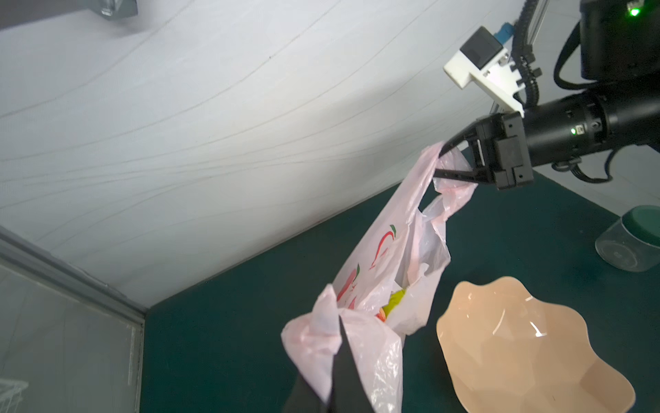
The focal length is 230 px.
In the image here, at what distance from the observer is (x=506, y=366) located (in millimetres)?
407

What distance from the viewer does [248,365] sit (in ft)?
1.56

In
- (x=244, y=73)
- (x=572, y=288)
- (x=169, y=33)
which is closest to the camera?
(x=169, y=33)

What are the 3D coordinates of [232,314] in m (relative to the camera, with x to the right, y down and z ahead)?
(-0.216, 0.243, 0.546)

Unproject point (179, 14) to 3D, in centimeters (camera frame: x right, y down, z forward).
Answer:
(-18.1, -22.4, 29.0)

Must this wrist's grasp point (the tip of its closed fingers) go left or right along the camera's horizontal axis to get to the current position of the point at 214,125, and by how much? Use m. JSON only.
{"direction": "left", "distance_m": 0.179}

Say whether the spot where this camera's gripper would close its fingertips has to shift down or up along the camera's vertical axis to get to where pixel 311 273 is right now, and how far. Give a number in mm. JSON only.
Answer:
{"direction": "down", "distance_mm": 113}

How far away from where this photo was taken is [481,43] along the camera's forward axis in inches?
8.55

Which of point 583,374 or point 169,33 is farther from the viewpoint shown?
point 583,374

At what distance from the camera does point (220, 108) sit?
1.216ft

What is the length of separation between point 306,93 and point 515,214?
1.993ft

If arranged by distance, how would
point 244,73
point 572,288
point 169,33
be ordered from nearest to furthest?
point 169,33 → point 244,73 → point 572,288

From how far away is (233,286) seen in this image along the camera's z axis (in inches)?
23.27

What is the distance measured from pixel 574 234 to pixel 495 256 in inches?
7.93

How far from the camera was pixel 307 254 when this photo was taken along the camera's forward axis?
0.62 meters

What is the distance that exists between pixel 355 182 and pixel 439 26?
360 millimetres

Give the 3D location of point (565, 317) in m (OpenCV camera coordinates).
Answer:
(0.408, 0.178, 0.387)

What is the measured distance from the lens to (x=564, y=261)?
51.1 centimetres

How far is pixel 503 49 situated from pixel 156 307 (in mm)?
788

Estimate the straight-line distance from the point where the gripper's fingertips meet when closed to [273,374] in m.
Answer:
0.46

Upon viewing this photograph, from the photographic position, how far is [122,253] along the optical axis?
0.43 meters

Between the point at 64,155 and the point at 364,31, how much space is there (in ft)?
1.60

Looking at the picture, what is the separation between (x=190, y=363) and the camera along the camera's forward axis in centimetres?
49.0

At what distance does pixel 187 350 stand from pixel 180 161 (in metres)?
0.39

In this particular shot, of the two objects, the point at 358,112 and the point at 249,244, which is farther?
the point at 249,244

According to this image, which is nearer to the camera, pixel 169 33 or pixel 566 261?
pixel 169 33

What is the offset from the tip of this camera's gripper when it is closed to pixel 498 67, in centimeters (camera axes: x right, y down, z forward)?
(16.7, -17.3, 12.4)
